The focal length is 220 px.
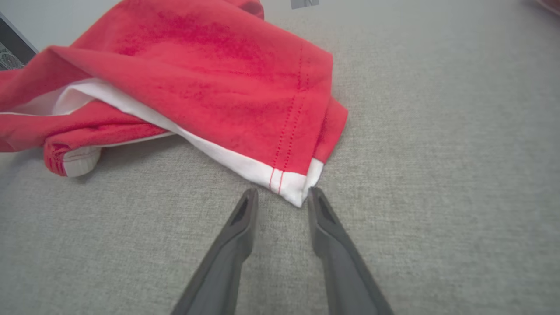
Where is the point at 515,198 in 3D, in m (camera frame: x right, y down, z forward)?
(0.095, 0.010, 0.083)

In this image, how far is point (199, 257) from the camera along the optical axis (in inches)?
4.05

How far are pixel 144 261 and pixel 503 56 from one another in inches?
9.60

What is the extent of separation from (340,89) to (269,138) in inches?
2.56

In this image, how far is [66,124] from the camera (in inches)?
5.18

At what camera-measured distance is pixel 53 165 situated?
0.427ft

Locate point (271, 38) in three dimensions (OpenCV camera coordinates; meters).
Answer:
(-0.005, -0.084, 0.131)

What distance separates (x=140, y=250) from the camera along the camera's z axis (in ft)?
0.371

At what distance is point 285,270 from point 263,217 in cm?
2.8

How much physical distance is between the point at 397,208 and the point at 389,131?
0.045 meters

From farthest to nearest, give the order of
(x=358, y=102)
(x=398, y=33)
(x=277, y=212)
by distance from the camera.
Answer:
(x=398, y=33) > (x=358, y=102) > (x=277, y=212)

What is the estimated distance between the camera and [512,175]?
0.288 feet

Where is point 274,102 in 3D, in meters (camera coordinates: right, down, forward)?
(-0.003, -0.041, 0.120)

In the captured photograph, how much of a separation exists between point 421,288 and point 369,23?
0.217 metres

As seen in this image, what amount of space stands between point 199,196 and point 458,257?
0.120 meters

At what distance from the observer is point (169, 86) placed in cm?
12.0

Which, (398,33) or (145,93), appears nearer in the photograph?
(145,93)

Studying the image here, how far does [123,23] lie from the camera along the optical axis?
6.74 inches

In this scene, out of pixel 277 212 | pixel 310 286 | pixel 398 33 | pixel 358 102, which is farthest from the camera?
pixel 398 33

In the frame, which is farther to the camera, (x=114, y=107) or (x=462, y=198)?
(x=114, y=107)

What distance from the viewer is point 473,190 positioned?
0.290 feet

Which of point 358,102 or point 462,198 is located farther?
point 358,102

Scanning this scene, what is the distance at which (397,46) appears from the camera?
16.0cm
